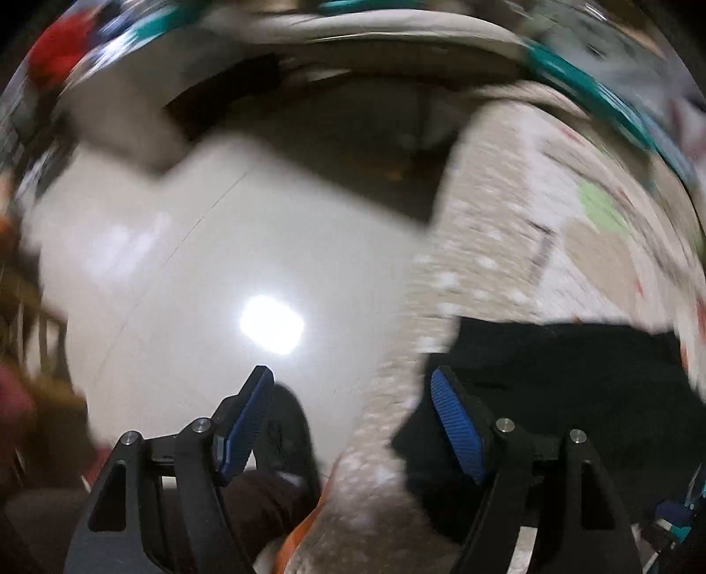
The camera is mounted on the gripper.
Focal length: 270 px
[request] Work out which of the point at (314, 412) and the point at (568, 209) is closer to the camera.
[reply] the point at (568, 209)
[request] how far is the point at (185, 189) from the point at (314, 412) in real life
Answer in mm.
[reply] 664 mm
[request] is the point at (372, 205) further away than 400 mm from cam
[reply] yes
[request] quick q: the point at (185, 189) under 1000 mm from the cam?
[reply] yes
[request] I want to know how far the point at (486, 122) is from the camera. Answer in mm.
[reply] 295 mm
[request] How far into the scene is the point at (422, 87), counting from the camera (mm)?
[reply] 457 mm
[request] Please tell me the depth of the point at (243, 150) as seen from the camera. Answer in mm.
[reply] 678 mm
